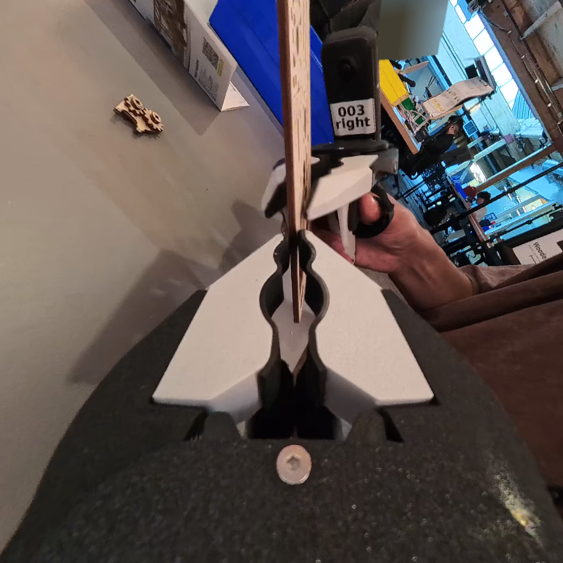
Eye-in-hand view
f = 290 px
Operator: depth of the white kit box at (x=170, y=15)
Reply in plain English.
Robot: Its depth is about 27.3 cm.
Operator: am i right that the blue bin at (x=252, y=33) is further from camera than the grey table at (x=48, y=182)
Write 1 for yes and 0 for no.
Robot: 1
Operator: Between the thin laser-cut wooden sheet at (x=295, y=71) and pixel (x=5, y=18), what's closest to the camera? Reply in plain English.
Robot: The thin laser-cut wooden sheet at (x=295, y=71) is nearer.
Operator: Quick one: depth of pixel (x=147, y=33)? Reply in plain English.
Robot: Roughly 30.6 cm.
